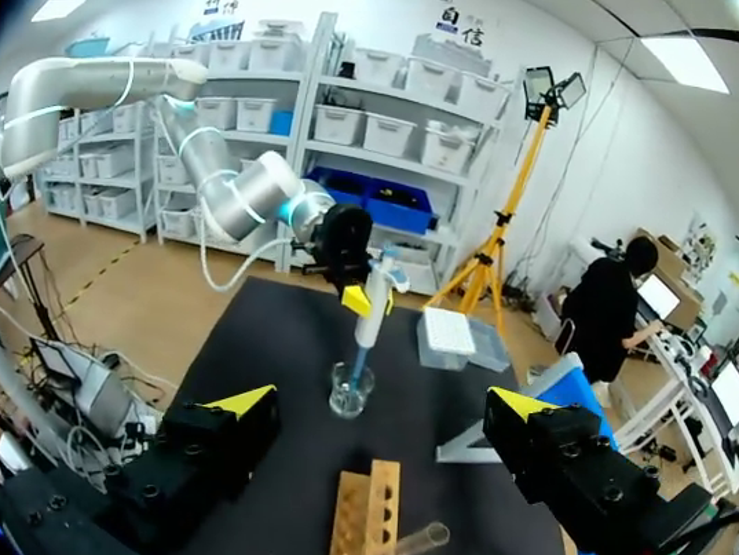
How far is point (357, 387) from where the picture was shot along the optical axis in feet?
1.43

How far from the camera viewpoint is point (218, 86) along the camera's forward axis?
68.45 inches

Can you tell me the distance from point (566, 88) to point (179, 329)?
251.4cm

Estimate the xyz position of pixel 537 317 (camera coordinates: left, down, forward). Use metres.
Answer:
(-1.470, 0.342, 2.232)

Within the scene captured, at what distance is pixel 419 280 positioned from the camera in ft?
6.93

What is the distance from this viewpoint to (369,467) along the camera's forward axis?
0.38m

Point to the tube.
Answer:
(414, 543)

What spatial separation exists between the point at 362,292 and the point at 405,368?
28.3cm

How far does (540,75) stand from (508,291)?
189.8cm

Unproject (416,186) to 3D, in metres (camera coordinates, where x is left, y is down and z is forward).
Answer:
(-0.368, -0.729, 2.227)

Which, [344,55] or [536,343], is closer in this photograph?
[344,55]

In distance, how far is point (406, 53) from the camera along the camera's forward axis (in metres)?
1.65

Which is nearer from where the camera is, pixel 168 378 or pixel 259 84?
pixel 168 378

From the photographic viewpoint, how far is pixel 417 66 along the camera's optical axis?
1.34m

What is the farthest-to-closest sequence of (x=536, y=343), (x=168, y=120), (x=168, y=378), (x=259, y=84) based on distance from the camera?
(x=536, y=343) > (x=259, y=84) > (x=168, y=378) > (x=168, y=120)

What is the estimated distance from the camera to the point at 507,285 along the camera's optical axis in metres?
2.54

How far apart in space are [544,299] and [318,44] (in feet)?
8.35

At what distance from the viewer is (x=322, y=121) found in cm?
155.9
